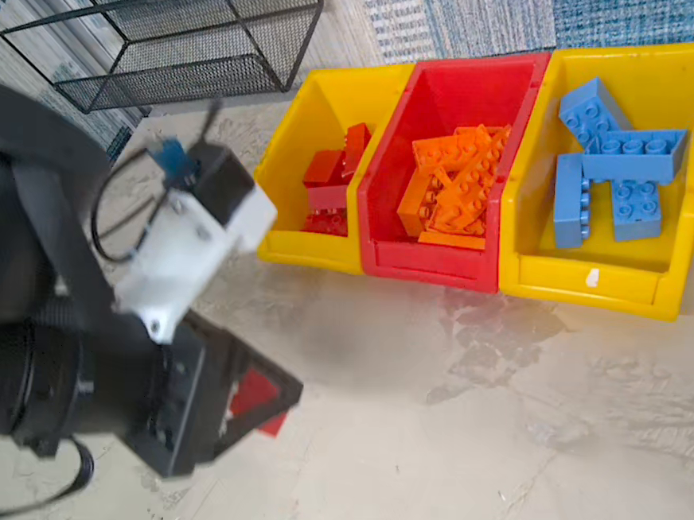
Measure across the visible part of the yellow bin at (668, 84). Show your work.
True span ~ 18.3 cm
Edges: (587, 304), (632, 47)
Span in pixels = sqrt((632 - 587)**2 + (304 - 47)**2) = 261 px
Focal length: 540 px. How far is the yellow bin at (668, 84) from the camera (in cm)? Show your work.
Depth = focal length * true span / span in pixels = 540 * 18.3 / 261 = 37.9 cm
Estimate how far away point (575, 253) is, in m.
0.419
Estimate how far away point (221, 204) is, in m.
0.260
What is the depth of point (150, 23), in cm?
68.9
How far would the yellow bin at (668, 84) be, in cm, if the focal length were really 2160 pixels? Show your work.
Depth = focal length * true span / span in pixels = 2160 * 18.3 / 261 = 151.4 cm
